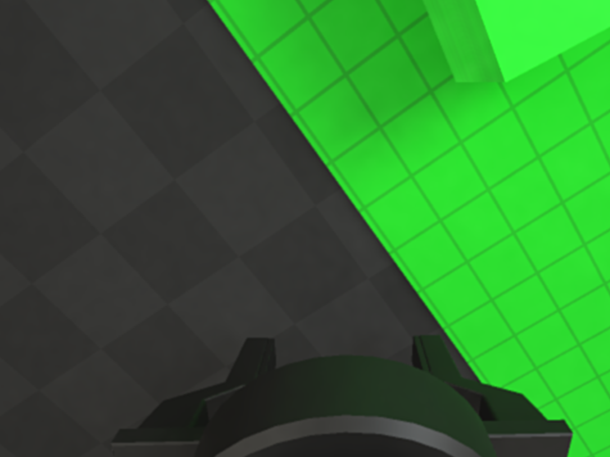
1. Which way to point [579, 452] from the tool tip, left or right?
right
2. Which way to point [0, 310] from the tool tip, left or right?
left
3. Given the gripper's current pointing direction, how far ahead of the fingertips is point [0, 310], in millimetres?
23 mm
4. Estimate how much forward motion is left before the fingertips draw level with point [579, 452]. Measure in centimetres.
2.4 cm
